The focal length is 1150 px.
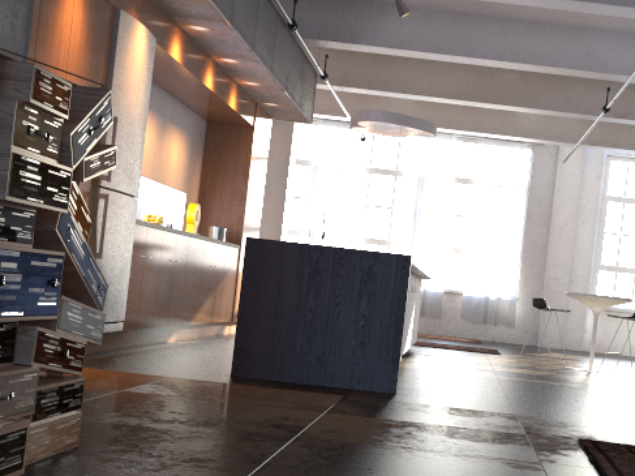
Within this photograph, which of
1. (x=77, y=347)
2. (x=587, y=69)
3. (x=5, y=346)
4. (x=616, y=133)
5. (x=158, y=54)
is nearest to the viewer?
(x=5, y=346)

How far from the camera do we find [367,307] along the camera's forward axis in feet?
26.2

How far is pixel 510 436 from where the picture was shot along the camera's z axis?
19.7ft

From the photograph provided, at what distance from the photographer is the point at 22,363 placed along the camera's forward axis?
3894 millimetres

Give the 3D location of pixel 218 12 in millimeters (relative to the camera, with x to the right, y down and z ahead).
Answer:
(-754, -1751, 9315)

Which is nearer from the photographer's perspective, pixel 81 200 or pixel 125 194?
pixel 81 200

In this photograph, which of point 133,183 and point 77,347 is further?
point 133,183

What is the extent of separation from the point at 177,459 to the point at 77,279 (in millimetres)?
747

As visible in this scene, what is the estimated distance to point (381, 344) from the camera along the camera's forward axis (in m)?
7.95

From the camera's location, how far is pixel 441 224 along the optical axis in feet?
70.8

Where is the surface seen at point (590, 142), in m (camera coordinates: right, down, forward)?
(4.45, -1.58, 18.66)

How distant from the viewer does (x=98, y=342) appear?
4.61 meters

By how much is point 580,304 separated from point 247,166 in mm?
9631

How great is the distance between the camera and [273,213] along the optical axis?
1912 cm

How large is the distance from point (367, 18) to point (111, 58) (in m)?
5.55

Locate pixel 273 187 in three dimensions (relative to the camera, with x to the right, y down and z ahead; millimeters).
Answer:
(-700, -819, 19158)

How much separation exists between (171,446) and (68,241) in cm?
94

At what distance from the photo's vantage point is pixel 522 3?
10.6 metres

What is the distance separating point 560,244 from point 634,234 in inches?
60.6

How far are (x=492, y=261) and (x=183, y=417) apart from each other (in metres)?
16.4

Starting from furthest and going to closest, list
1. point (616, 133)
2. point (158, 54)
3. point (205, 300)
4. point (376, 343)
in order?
point (616, 133), point (205, 300), point (158, 54), point (376, 343)

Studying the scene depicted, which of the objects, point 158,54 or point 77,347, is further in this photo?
point 158,54

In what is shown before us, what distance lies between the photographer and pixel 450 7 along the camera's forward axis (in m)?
13.1
